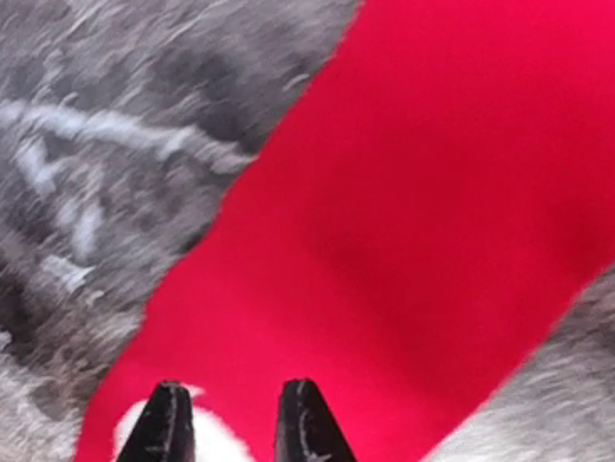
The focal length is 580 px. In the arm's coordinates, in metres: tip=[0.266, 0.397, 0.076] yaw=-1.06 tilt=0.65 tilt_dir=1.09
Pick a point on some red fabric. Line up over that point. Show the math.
Red fabric: at (533, 76)
Going straight down, the gripper lands at: (332, 318)
Error right in the image ≈ 0.045 m
Error up in the image ≈ 0.056 m
Image right, in the arm's axes = (cos(yaw), sin(yaw)) = (cos(-1.06), sin(-1.06)) = (0.489, -0.872)
Image up, in the arm's axes = (-sin(yaw), cos(yaw)) = (0.872, 0.489)
Move = error right * image right + error up * image up = 0.045 * (0.489, -0.872) + 0.056 * (0.872, 0.489) = (0.071, -0.012) m
Target = tip + move = (0.266, 0.397) + (0.071, -0.012) = (0.337, 0.385) m
Length of the move = sqrt(0.071^2 + (-0.012)^2) = 0.072 m
Already lined up (within 0.02 m)? 0.072 >= 0.02, so no
